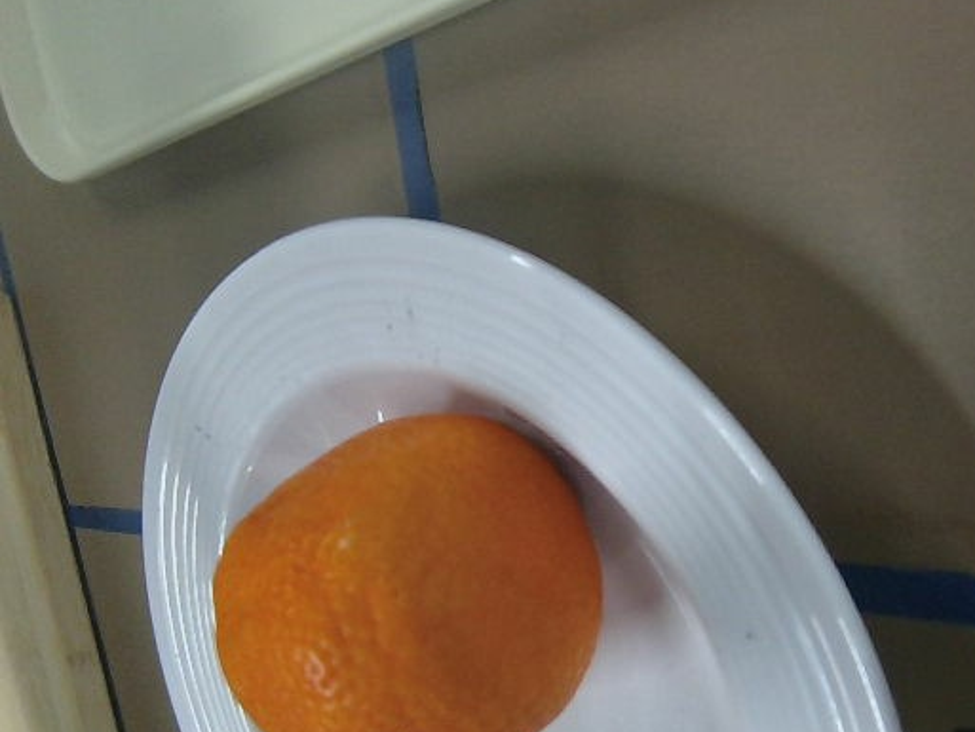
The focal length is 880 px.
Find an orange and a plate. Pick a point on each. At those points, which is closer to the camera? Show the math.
Orange: pixel (407, 592), depth ≈ 15.1 cm
Plate: pixel (711, 712), depth ≈ 18.0 cm
Compare the depths: 15.1 < 18.0
Closer to the camera: orange
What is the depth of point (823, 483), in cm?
16.3
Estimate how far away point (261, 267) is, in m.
0.195
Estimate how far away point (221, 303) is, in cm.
20.6
